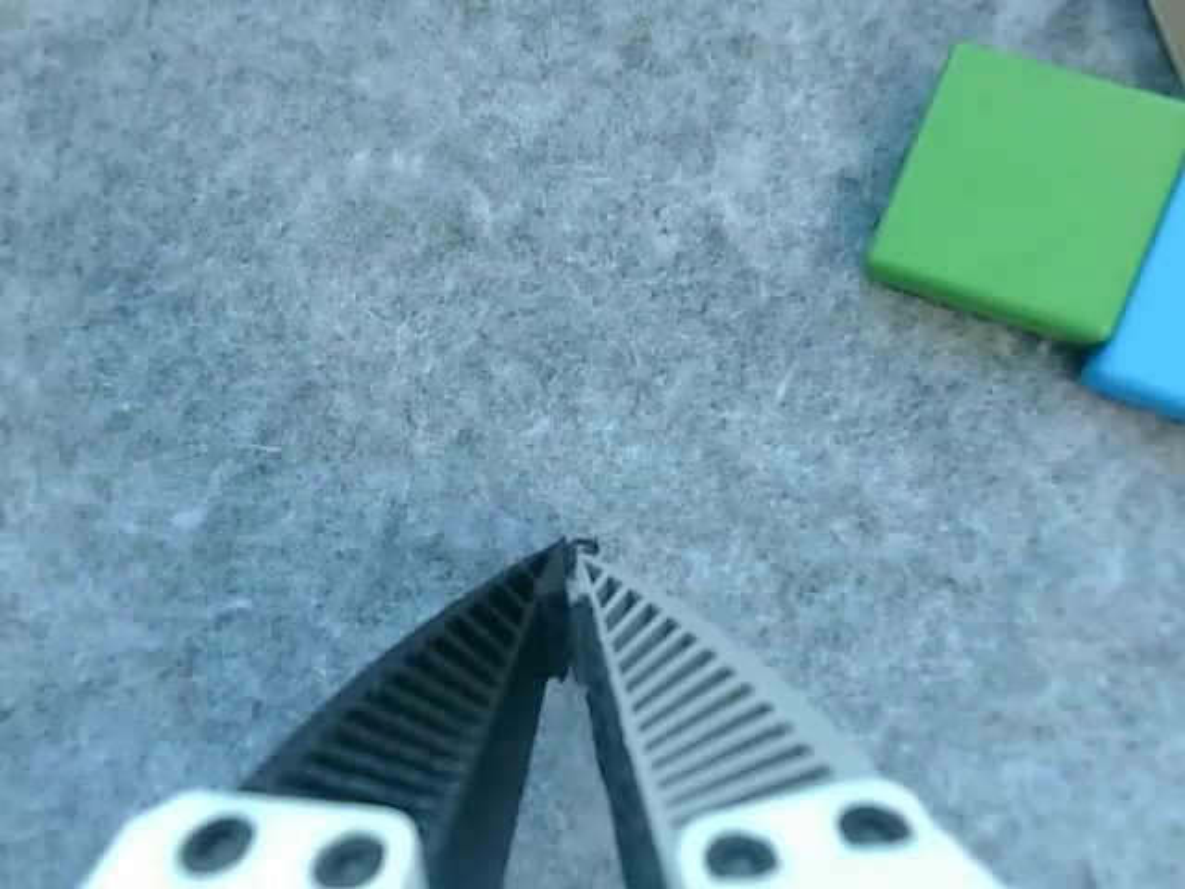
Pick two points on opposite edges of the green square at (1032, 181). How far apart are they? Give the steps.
Real size ≈ 3.6 cm
Opposite edges: (990, 315), (1069, 70)
Size in the image = √((1069 − 990)² + (315 − 70)²) = 257 px
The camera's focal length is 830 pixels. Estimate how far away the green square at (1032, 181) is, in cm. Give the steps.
Depth = focal length × real size ÷ size in the image = 830 × 3.6 ÷ 257 = 11.6 cm
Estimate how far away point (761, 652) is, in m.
0.129
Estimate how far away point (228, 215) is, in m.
0.147
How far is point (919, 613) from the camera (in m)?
0.125
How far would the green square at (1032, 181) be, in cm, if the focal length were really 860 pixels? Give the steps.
Depth = focal length × real size ÷ size in the image = 860 × 3.6 ÷ 257 = 12.0 cm
